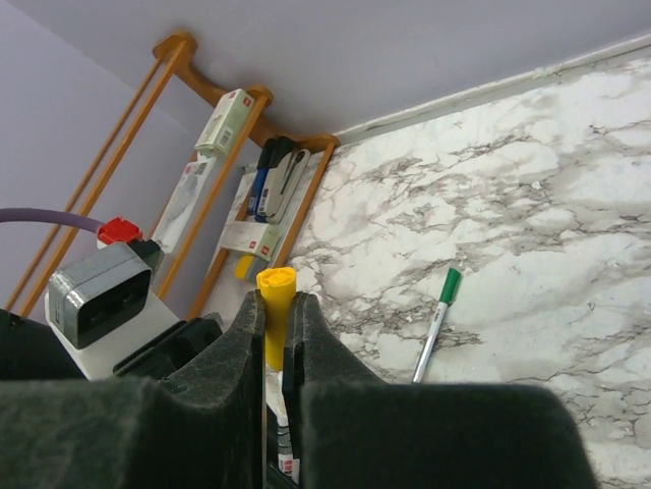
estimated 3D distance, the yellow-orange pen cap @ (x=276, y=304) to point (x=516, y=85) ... 22 in
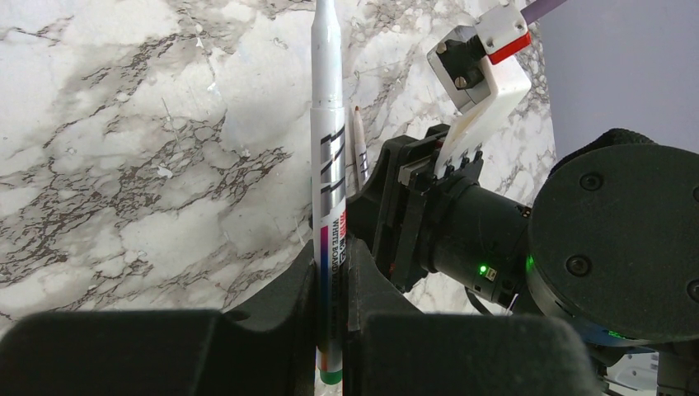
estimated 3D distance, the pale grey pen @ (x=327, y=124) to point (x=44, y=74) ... 7 in
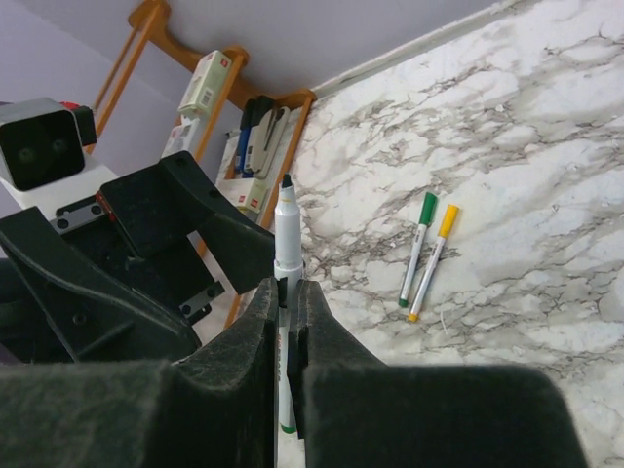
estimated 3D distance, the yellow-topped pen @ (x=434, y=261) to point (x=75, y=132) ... 15 in
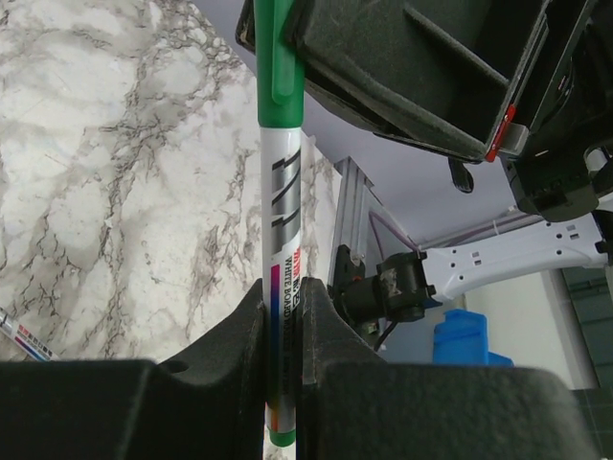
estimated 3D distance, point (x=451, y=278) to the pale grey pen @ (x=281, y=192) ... 18 in
